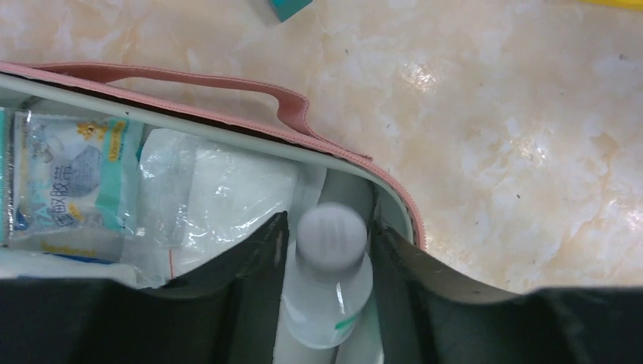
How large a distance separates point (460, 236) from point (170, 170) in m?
0.194

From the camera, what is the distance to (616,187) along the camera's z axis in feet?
0.730

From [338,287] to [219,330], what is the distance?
8.4cm

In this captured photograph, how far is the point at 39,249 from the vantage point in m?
0.188

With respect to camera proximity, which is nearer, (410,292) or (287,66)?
(410,292)

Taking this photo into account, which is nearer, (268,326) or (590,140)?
(268,326)

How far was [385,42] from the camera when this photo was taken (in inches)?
8.24

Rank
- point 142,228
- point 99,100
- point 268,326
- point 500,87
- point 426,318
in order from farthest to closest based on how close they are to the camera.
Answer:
point 500,87
point 142,228
point 99,100
point 268,326
point 426,318

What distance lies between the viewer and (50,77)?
0.427ft

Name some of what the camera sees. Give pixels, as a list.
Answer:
- small clear bottle [326, 304]

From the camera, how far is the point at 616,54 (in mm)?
211

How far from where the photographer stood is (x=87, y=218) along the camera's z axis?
0.186 metres

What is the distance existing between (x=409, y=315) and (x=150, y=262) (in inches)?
6.63

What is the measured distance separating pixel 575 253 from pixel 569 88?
114 millimetres

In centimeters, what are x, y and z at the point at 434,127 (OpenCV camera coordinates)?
(7.1, -3.6, 21.7)

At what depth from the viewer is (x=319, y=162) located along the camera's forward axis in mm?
139

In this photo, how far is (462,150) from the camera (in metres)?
0.219

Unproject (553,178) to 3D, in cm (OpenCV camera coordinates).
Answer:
(15.5, -0.2, 22.2)
